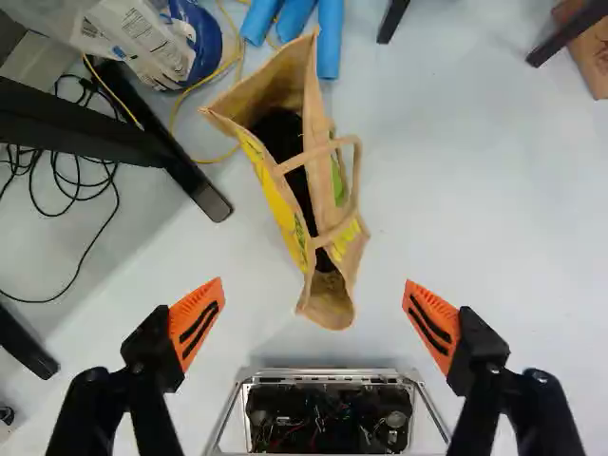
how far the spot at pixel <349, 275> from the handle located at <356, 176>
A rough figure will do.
Just about 9 inches.
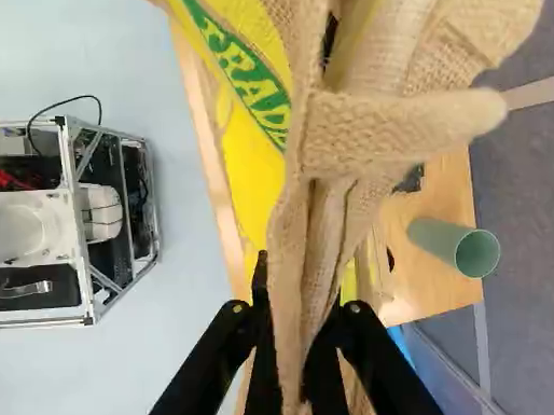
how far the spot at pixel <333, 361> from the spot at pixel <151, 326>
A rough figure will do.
Just about 58 inches.
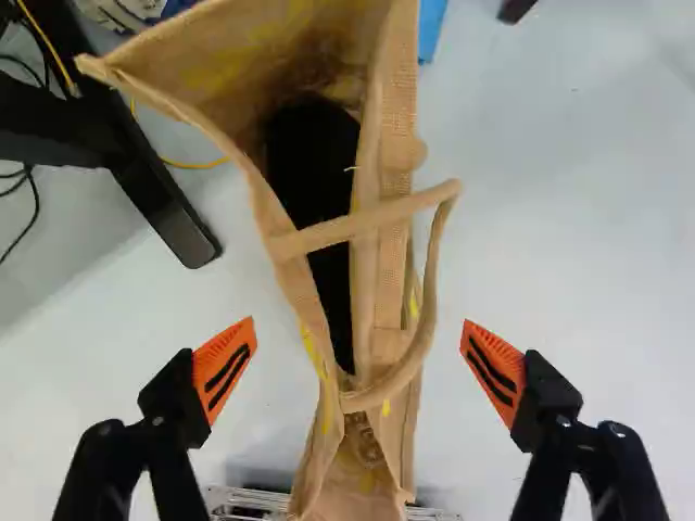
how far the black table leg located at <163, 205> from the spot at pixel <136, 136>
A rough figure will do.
Just about 5 inches.
